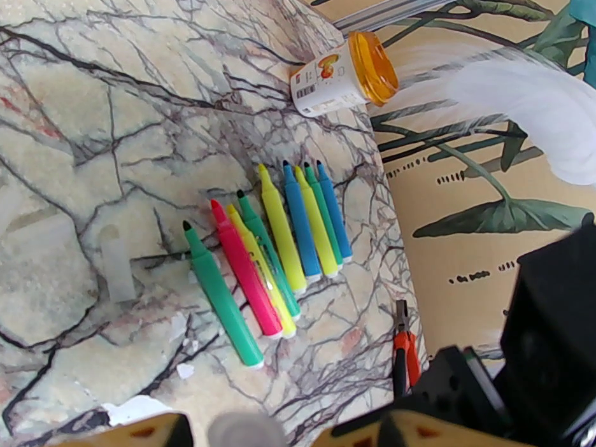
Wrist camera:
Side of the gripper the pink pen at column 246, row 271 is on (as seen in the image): left
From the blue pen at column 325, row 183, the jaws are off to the left as seen in the photo.
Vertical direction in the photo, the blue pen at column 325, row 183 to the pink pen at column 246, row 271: down.
